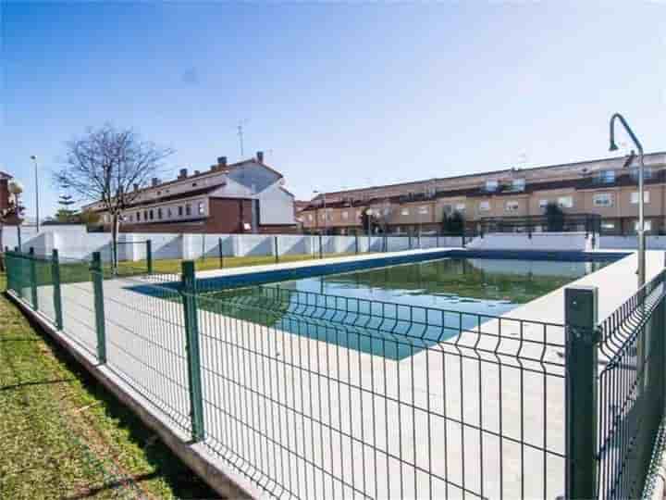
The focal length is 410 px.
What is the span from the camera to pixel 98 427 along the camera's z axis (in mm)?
3178

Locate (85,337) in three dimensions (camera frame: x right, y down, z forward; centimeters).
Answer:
(-315, 111, 525)

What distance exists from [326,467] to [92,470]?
4.93ft

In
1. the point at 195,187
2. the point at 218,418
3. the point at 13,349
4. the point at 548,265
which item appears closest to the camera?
the point at 218,418

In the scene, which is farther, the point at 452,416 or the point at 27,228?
the point at 27,228

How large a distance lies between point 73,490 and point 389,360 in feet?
9.48

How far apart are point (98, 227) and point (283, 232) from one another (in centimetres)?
1260

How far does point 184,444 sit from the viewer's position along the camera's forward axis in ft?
8.83

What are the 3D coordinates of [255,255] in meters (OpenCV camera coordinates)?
(-4.42, 0.29, 23.62)

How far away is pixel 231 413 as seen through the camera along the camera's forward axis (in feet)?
10.3

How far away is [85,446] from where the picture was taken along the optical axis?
288cm

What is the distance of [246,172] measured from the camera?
31.5 meters

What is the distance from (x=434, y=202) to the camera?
35.8 meters

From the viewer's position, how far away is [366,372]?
12.8 feet

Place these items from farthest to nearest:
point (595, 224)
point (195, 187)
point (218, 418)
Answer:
point (195, 187)
point (595, 224)
point (218, 418)

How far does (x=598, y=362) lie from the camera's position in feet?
3.87

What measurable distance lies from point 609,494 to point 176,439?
2.48 m

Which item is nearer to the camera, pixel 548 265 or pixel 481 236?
pixel 548 265

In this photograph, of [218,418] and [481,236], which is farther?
[481,236]

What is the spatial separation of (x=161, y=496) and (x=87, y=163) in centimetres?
1962

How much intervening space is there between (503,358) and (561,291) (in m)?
4.56

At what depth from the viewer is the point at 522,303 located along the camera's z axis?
8.80m

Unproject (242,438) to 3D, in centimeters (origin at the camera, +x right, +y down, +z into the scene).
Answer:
(-57, 120, 263)
